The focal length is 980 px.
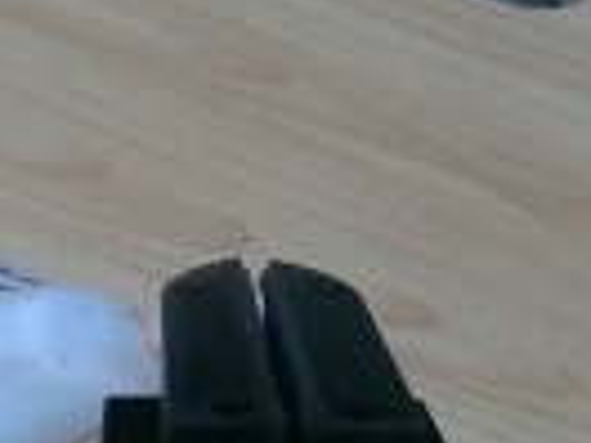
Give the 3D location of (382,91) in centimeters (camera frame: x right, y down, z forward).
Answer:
(2.4, -3.7, 29.6)

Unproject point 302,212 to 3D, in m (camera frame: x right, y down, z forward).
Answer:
(0.001, -0.002, 0.256)

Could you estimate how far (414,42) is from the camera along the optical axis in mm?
315

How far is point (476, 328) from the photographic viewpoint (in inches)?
9.40

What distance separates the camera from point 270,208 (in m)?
0.254

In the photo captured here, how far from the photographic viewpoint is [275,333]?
0.319ft

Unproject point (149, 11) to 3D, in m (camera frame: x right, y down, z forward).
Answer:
(-0.046, -0.065, 0.305)

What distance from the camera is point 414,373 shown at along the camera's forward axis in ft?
0.741

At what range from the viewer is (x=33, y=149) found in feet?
0.833

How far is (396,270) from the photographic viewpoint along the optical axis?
0.811 feet

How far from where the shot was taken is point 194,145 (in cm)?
26.6

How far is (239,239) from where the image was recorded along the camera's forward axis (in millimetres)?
245

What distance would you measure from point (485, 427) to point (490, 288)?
0.041 metres
